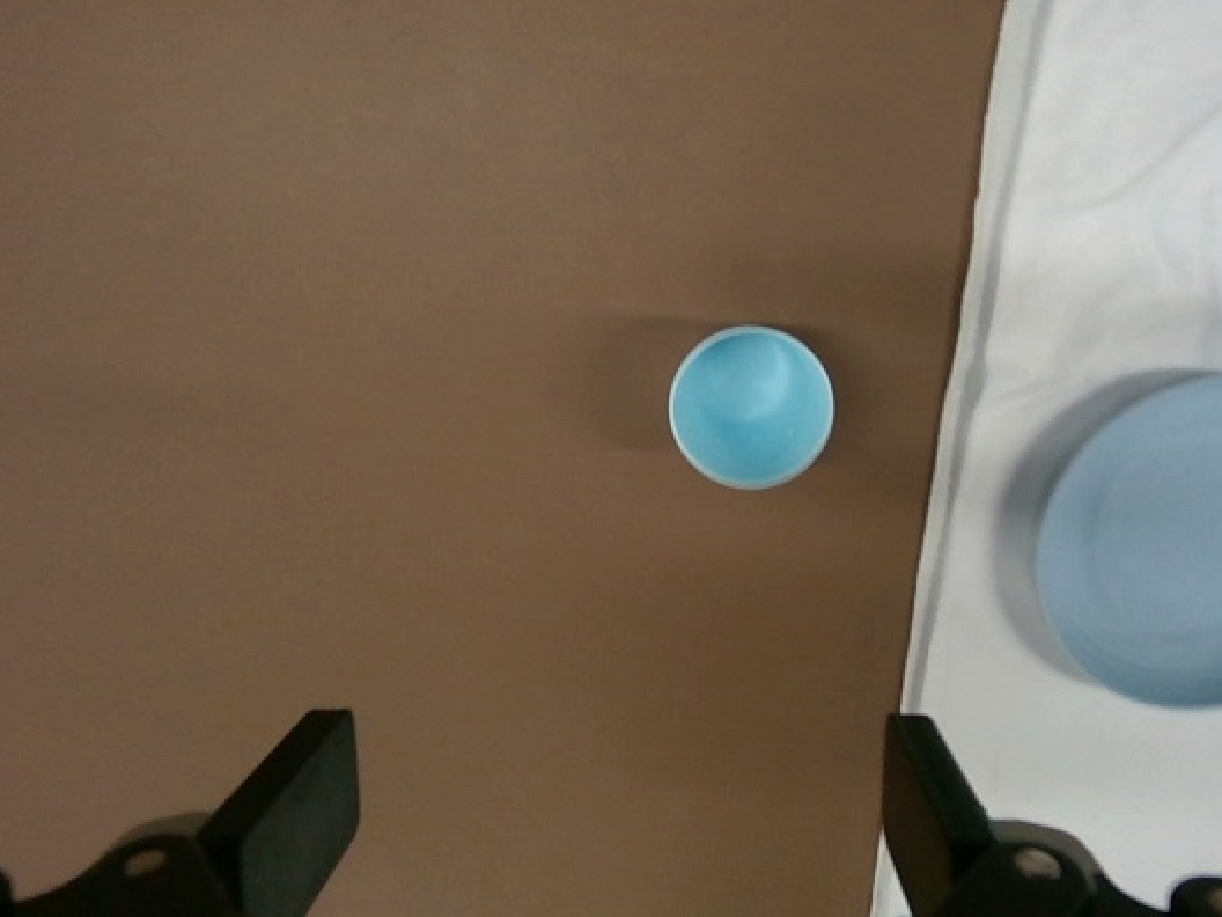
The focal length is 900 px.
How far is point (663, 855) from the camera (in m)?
0.571
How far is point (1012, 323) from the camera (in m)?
0.486
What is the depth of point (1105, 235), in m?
0.473
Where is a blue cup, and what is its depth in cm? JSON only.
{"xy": [748, 394], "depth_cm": 48.2}
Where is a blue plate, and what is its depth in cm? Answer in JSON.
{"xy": [1220, 526], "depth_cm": 50.7}
